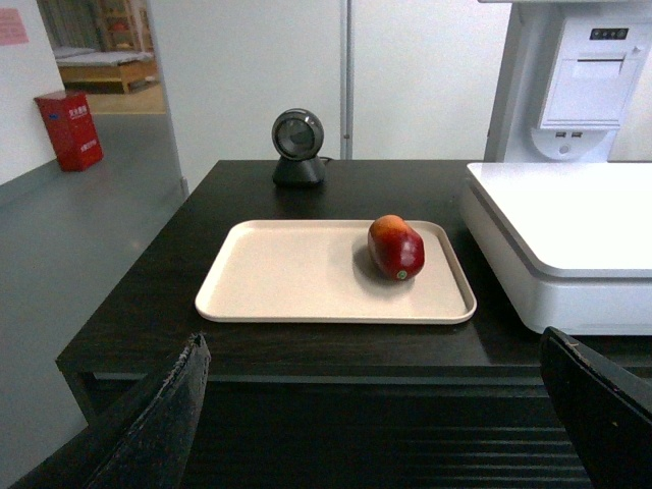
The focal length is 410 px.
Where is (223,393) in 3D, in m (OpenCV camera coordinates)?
(-0.109, 0.136, 0.396)

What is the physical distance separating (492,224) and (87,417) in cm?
49.1

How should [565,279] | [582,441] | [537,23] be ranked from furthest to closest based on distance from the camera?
[537,23] → [565,279] → [582,441]

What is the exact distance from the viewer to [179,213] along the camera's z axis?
66.6 centimetres

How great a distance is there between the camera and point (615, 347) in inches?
15.22

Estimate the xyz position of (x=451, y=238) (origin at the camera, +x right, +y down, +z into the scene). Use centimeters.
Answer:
(16.2, -2.1, 57.5)

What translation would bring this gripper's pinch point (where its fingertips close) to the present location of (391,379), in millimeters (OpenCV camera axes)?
(43, 95, 282)

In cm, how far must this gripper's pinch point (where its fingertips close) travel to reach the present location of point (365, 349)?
30.7

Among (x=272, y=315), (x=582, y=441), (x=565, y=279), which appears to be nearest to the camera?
(x=582, y=441)

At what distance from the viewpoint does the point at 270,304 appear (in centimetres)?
45.4

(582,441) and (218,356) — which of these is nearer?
(582,441)

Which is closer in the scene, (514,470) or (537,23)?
(514,470)

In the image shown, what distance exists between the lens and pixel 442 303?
0.450 meters

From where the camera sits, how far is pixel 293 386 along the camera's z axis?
0.387 meters

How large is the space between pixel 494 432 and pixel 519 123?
467 millimetres

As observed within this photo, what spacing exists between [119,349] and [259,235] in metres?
0.248

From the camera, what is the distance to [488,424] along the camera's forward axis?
396 mm

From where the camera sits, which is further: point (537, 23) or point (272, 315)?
point (537, 23)

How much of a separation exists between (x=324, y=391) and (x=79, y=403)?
25.6 centimetres

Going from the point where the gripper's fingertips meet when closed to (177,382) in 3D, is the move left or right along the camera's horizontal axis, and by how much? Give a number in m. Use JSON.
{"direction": "left", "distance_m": 0.041}

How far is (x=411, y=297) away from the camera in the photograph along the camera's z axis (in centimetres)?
46.1

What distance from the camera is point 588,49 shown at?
1.816 ft

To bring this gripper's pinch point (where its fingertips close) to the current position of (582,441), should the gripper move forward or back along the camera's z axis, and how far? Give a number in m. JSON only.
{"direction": "back", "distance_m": 0.021}

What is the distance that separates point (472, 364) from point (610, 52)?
48.5 cm

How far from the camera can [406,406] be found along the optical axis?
1.272 feet

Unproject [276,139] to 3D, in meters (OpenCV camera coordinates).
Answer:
(-0.106, -0.204, 0.728)

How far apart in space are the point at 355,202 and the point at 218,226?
0.748 feet
